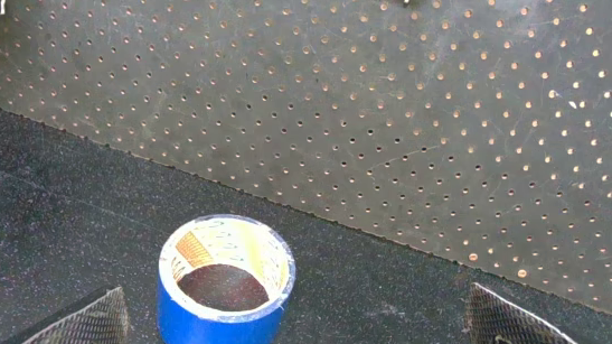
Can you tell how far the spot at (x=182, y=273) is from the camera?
Maybe 26.4 cm.
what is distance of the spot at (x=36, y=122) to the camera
Looks like 39.1 cm.
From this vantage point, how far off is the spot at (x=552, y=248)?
It's 35.5 cm away.
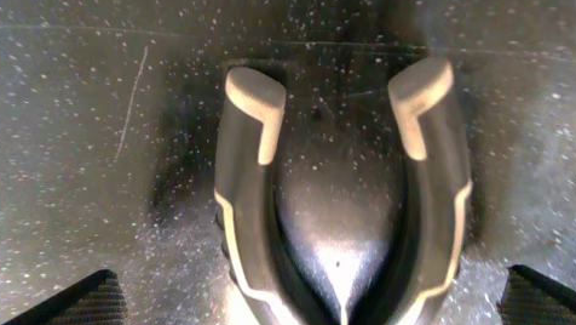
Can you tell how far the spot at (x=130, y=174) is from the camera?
Maybe 9.6 cm.
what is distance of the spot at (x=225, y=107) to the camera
Looks like 7.6 cm.
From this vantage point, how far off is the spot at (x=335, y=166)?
It's 9.4 cm away.
